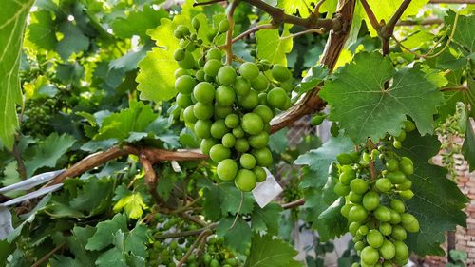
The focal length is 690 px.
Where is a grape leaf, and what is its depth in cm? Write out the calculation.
Location: (431, 197)
Edge pixels: (423, 137), (440, 254)
Size in the image = √((440 - 423)² + (254 - 137)²) = 118 px
Real size ≈ 11.8 cm
Distance from the camera = focal length × real size / size in the image = 690 × 11.8 / 118 = 69.0 cm
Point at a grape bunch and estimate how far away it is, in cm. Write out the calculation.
Location: (229, 105)
Edge pixels: (193, 20), (261, 180)
Size in the image = √((261 - 193)² + (180 - 20)²) = 174 px
Real size ≈ 14.9 cm
Distance from the camera = focal length × real size / size in the image = 690 × 14.9 / 174 = 59.1 cm
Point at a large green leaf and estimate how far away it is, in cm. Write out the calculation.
Location: (378, 102)
Edge pixels: (320, 93), (441, 102)
Size in the image = √((441 - 320)² + (102 - 93)²) = 121 px
Real size ≈ 10.9 cm
Distance from the camera = focal length × real size / size in the image = 690 × 10.9 / 121 = 62.2 cm
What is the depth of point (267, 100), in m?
0.609
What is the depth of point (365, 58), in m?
0.623
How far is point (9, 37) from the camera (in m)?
0.516
